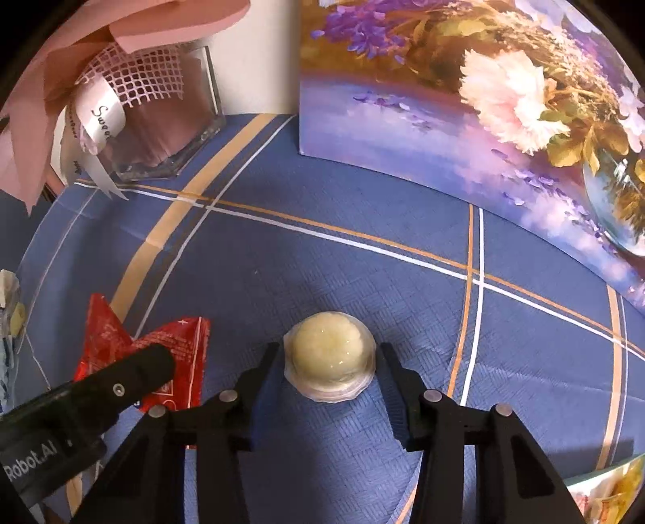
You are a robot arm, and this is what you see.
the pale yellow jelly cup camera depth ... 99mm
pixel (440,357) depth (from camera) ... 119mm
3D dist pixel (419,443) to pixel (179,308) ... 145mm
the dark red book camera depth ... Not in frame
